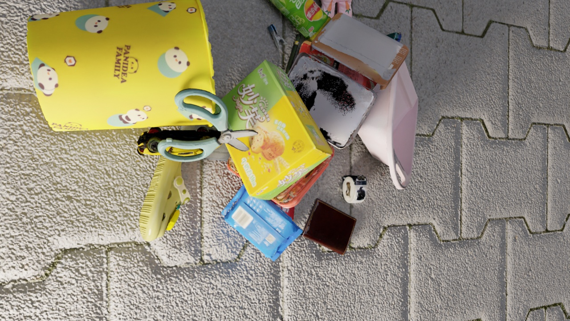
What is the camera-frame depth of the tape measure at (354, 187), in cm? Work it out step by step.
Edges: (354, 175), (354, 203)
Actual size parallel to the image plane ≈ 6.6 cm
Size in the image = 203 - 175 = 28 px
Focal length ≈ 410 px
Depth = focal length · actual size / size in the image = 410 · 6.6 / 28 = 96.6 cm
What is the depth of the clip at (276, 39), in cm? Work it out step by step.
Edges: (270, 24), (283, 51)
Actual size parallel to the image plane ≈ 6.6 cm
Size in the image = √((283 - 270)² + (51 - 24)²) = 30 px
Depth = focal length · actual size / size in the image = 410 · 6.6 / 30 = 90.2 cm
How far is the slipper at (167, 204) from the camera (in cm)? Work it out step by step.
Edges: (179, 162), (151, 241)
Actual size parallel to the image plane ≈ 16.1 cm
Size in the image = √((179 - 151)² + (241 - 162)²) = 84 px
Depth = focal length · actual size / size in the image = 410 · 16.1 / 84 = 78.6 cm
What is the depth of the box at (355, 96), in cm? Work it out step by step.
Edges: (393, 34), (325, 139)
Actual size parallel to the image plane ≈ 25.4 cm
Size in the image = √((393 - 325)² + (139 - 34)²) = 125 px
Depth = focal length · actual size / size in the image = 410 · 25.4 / 125 = 83.3 cm
